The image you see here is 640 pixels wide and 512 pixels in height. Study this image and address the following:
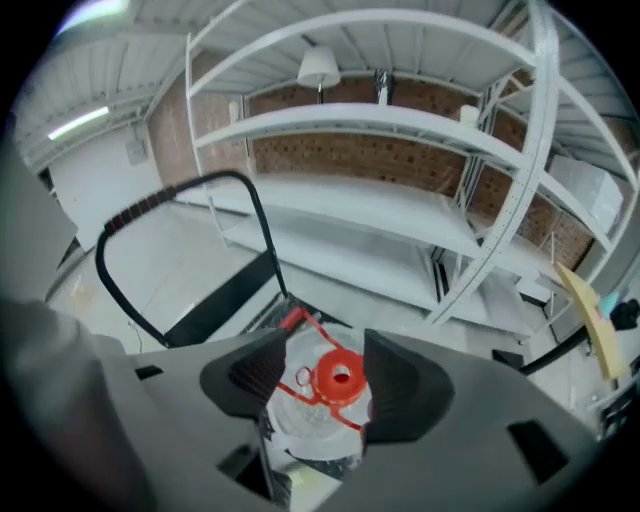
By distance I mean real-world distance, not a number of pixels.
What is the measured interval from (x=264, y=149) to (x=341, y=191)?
3.799 ft

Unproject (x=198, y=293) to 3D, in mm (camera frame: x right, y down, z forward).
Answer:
(-1081, 308, 1059)

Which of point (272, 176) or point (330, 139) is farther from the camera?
point (272, 176)

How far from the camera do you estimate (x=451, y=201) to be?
0.862m

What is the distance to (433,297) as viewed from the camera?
838 millimetres

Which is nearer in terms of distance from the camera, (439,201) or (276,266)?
(276,266)

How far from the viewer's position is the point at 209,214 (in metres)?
2.213

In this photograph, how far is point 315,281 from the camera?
1.203 metres

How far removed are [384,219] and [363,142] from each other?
81.6cm

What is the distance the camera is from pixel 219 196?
3.470 ft

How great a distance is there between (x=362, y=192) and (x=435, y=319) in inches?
38.79

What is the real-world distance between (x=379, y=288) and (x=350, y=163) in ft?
3.388

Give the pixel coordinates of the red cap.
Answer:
[338, 375]

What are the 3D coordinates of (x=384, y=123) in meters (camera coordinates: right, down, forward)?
(0.237, -0.527, 0.451)

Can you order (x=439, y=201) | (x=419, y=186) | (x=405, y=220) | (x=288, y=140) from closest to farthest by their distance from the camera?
(x=405, y=220) → (x=439, y=201) → (x=419, y=186) → (x=288, y=140)

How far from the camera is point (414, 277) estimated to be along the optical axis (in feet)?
3.182

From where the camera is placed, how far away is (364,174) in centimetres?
115.5

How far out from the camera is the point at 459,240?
1.816 feet
